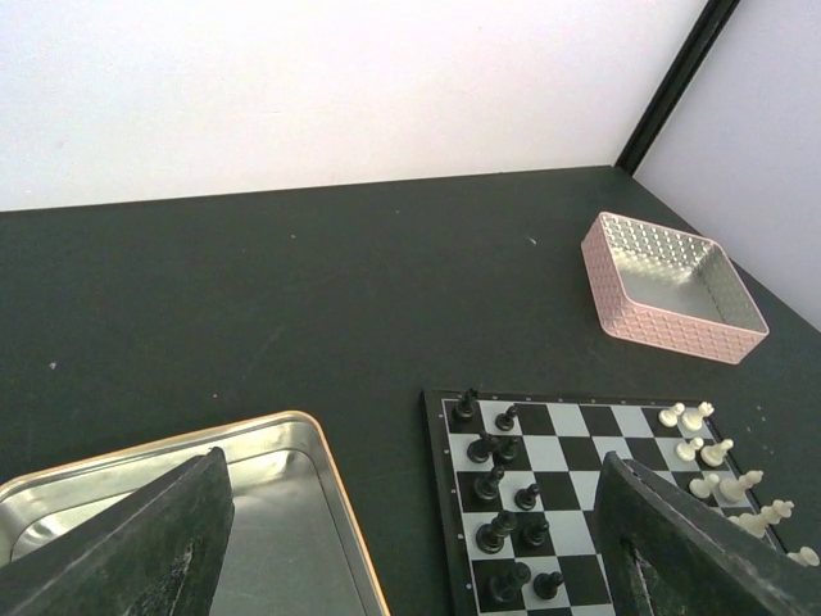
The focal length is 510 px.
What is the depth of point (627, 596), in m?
0.082
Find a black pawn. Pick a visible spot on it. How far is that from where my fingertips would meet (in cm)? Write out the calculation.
Where the fingertips would meet: pixel (415, 485), depth ≈ 9.6 cm
Black pawn: pixel (503, 587), depth ≈ 32.2 cm
Ahead = object depth − fingertip depth = 32.2 − 9.6 = 22.6 cm
Right of the fingertips ≈ 5.8 cm
Down from the fingertips ≈ 14.5 cm
Straight-line distance = √(ahead² + right² + down²) = √(22.6² + 5.8² + 14.5²) = 27.5 cm
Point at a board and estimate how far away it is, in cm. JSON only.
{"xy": [568, 433], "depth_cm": 42.3}
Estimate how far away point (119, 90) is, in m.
0.466
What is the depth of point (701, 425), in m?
0.457
